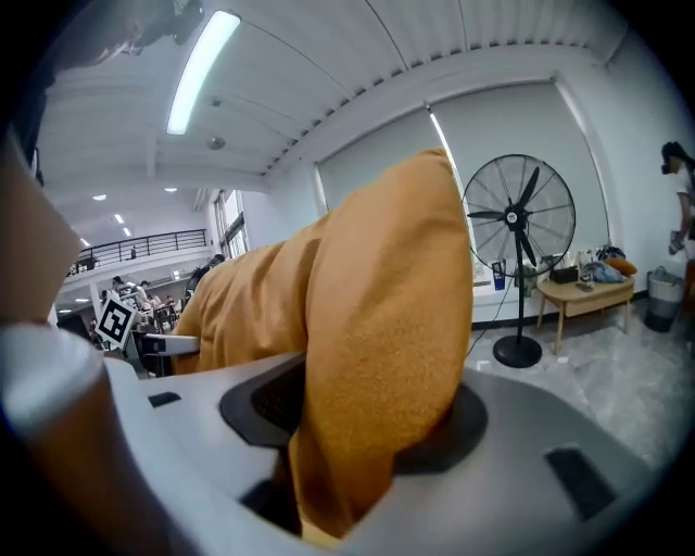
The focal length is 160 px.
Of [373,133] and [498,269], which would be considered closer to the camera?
[498,269]

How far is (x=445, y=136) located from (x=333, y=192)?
160.1cm

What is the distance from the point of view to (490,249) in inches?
38.14

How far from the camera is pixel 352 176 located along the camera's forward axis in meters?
2.013

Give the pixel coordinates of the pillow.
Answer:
[380,315]

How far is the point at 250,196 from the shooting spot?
306.6 cm

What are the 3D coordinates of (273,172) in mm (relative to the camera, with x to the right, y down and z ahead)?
(-1421, -1839, 2443)

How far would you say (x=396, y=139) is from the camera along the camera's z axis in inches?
62.80

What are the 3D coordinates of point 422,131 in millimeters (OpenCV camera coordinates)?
(783, -1639, 1424)

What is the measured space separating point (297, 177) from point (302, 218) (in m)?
0.684

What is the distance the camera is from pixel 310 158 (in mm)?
2136

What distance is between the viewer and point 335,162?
2.095 meters

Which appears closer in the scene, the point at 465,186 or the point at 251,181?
the point at 465,186

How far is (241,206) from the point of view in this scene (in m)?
3.902

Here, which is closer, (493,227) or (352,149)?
(493,227)

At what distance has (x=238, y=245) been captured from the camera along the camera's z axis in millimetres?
4457

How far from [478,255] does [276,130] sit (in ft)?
8.872

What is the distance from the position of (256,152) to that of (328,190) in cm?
128.2
